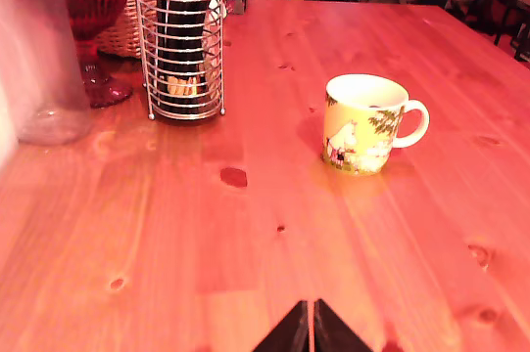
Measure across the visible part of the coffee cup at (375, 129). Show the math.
Physical span: about 10.2 cm
Opposite edges: (373, 172), (379, 77)
Span in pixels = sqrt((379 - 373)^2 + (172 - 77)^2) = 95 px
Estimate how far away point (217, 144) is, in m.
0.487
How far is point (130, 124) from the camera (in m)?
0.505
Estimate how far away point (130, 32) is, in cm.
61.6
